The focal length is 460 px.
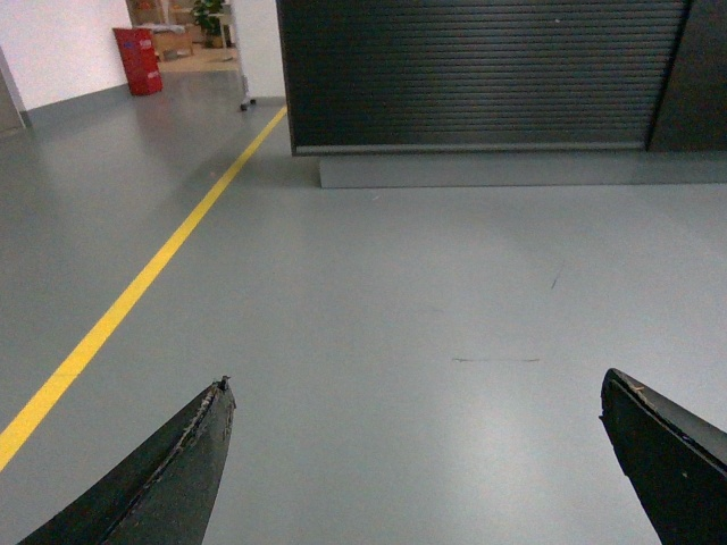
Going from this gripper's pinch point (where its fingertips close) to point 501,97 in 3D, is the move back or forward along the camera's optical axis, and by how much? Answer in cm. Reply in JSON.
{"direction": "forward", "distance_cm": 145.7}

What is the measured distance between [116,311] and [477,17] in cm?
136.7

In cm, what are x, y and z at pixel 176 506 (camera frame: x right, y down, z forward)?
(-3.3, 3.8, 7.7)

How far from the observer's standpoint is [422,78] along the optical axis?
1.531 metres

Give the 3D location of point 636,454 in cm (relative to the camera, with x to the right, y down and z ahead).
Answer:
(5.0, 3.3, 8.7)

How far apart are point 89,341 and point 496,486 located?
903 millimetres

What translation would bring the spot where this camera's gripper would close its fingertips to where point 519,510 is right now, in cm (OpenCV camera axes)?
(20.5, 31.5, 56.8)

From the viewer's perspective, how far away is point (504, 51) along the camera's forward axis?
149.2cm

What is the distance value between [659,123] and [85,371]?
186.2cm

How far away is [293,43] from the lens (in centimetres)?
148.2

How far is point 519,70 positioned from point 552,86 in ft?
0.421

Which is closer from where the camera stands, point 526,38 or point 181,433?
point 181,433

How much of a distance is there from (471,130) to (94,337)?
131.3cm

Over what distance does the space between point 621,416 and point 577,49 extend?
1.717 m

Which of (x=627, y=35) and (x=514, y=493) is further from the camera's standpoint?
(x=627, y=35)

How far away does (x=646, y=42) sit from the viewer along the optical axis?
1.476 metres

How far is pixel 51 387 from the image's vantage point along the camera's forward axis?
89.8 cm

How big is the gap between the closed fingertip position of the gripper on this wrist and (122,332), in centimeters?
111.6

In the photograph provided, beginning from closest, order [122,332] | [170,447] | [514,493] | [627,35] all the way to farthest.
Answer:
[170,447] → [514,493] → [122,332] → [627,35]

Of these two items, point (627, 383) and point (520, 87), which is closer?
point (627, 383)

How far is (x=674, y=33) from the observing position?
1.463m

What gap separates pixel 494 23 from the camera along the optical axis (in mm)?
1454

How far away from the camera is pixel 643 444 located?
85 mm

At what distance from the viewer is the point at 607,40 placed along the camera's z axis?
1475 millimetres

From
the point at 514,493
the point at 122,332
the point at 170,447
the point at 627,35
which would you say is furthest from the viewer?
the point at 627,35

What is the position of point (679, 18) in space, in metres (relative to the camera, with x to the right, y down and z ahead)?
(0.967, -0.833, 1.442)

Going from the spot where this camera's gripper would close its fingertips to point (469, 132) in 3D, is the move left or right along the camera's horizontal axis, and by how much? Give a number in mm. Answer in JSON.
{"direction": "right", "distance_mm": 328}
